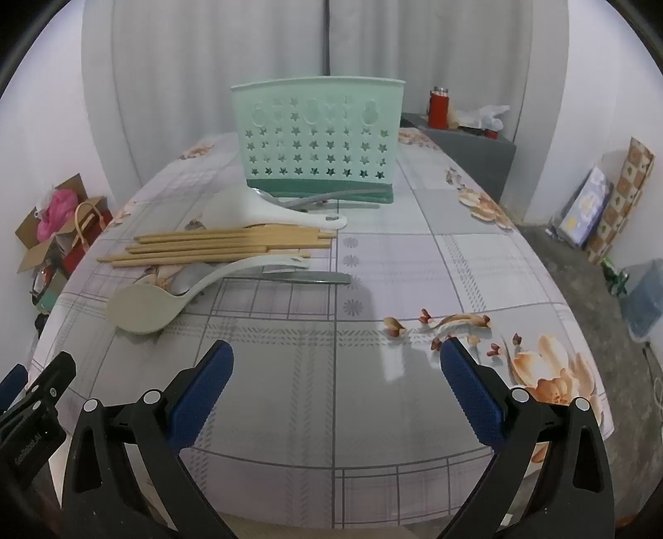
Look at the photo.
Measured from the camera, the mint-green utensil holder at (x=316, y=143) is 242 millimeters away.
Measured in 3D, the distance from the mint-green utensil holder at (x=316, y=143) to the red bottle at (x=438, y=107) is 861 millimeters.
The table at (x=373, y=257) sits 216 millimeters from the camera.
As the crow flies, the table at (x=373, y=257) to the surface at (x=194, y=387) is 174 millimeters.
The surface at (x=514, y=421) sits 50 millimeters from the camera.
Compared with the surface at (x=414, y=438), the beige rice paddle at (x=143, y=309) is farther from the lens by 39 millimeters.
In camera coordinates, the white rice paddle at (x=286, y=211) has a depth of 246 millimeters.
